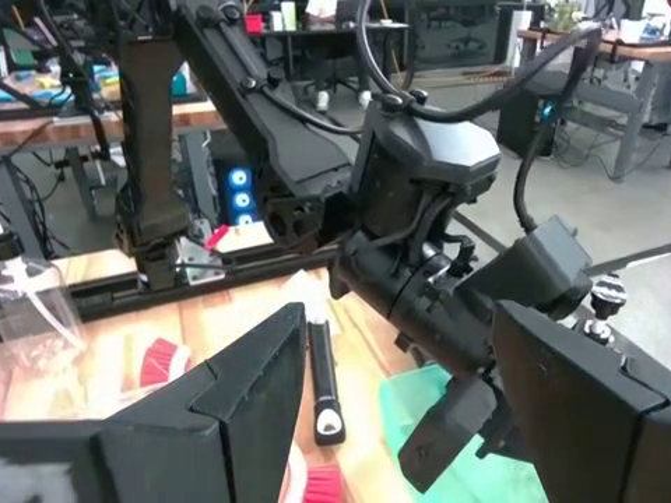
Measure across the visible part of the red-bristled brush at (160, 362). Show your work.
Actual span ~ 4.8 cm
Edge pixels: (143, 362), (189, 362)
Span in pixels = 189 - 143 = 46 px
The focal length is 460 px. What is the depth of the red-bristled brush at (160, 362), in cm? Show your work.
Distance from the camera = focal length * actual span / span in pixels = 460 * 4.8 / 46 = 48.0 cm
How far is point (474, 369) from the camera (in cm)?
24.2
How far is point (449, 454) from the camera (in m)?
0.204
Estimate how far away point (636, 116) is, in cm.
282.9
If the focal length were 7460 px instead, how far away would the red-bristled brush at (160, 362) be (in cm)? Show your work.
Distance from the camera = focal length * actual span / span in pixels = 7460 * 4.8 / 46 = 778.4 cm
